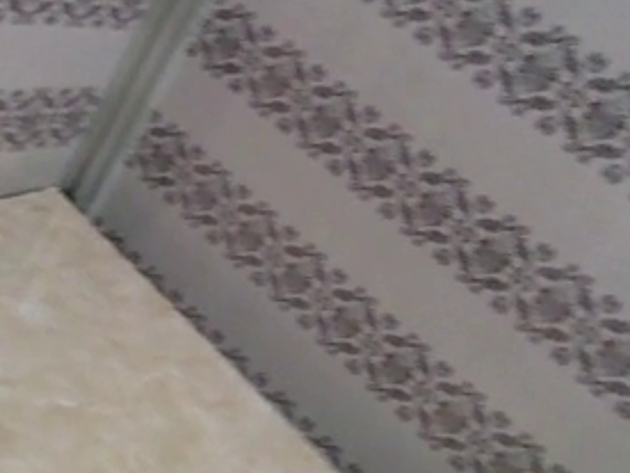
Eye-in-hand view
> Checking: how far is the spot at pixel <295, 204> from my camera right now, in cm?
81
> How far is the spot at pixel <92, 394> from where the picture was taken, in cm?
66
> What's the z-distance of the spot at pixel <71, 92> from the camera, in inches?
32
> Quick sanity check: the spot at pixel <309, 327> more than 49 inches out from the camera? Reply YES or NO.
NO
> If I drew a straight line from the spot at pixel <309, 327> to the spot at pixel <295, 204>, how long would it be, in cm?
11
